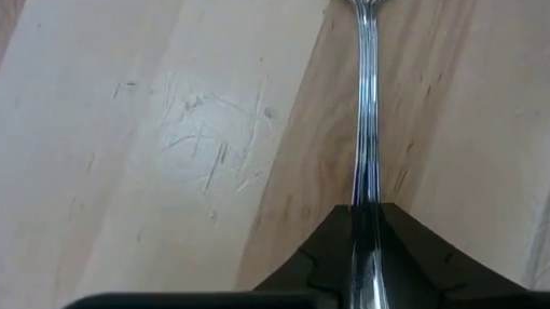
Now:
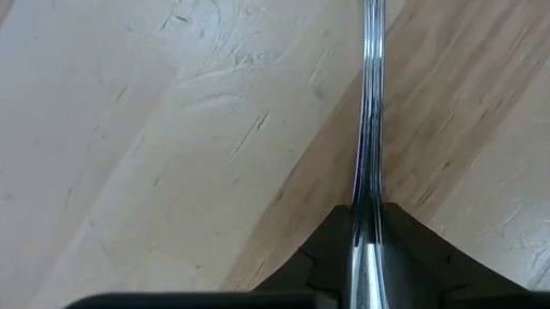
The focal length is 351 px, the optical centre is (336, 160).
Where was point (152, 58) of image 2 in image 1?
[112, 125]
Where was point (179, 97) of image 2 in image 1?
[143, 153]
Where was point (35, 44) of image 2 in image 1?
out of view
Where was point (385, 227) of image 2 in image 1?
on the gripper
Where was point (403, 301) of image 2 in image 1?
on the gripper
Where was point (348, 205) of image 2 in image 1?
on the gripper
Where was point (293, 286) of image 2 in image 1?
on the gripper
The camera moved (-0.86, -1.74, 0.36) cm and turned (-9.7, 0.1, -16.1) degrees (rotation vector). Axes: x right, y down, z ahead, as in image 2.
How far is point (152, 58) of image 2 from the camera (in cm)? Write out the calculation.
In image 1: (112, 125)
Lens distortion: small
Corrected for the turn = (112, 125) rotated by (9.7, -0.1, 16.1) degrees = (128, -1)
Shift in y = -1 - 58 = -59 px
Pixels from centre = -1 - 160 = -161 px
Depth = (focal length * move down - pixels from centre * move ahead) / shift = (351 * (-1.74) - (-161) * 0.36) / (-59) = (-610.74 - (-57.96)) / (-59) = -552.78 / (-59) = 9.4 cm
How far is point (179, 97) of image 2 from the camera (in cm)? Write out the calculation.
In image 1: (143, 153)
Lens distortion: small
Corrected for the turn = (143, 153) rotated by (9.7, -0.1, 16.1) degrees = (154, 38)
Shift in y = 38 - 97 = -59 px
Pixels from centre = 38 - 160 = -122 px
Depth = (focal length * move down - pixels from centre * move ahead) / shift = (351 * (-1.74) - (-122) * 0.36) / (-59) = (-610.74 - (-43.92)) / (-59) = -566.82 / (-59) = 9.6 cm
